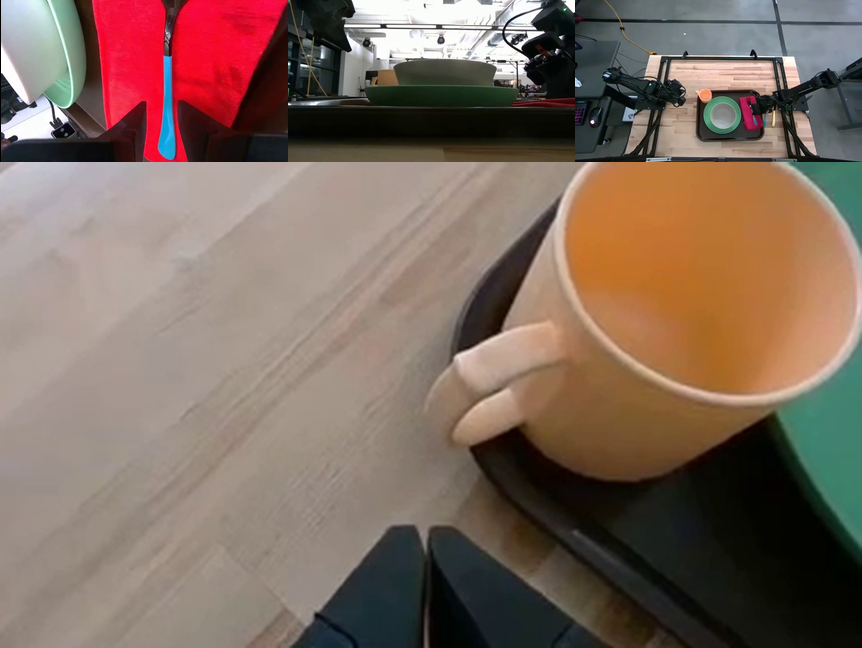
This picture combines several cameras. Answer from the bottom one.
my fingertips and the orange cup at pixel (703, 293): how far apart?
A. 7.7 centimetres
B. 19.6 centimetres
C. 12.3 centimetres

B.

